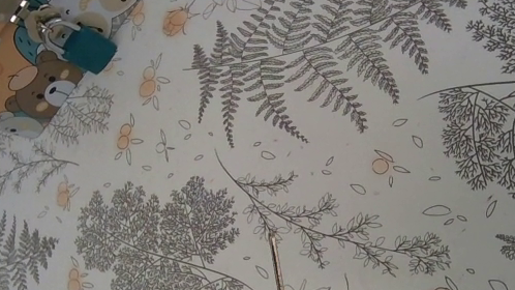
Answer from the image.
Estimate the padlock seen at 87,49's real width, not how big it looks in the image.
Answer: 2.3 centimeters
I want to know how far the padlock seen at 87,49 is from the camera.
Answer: 25.8 centimeters
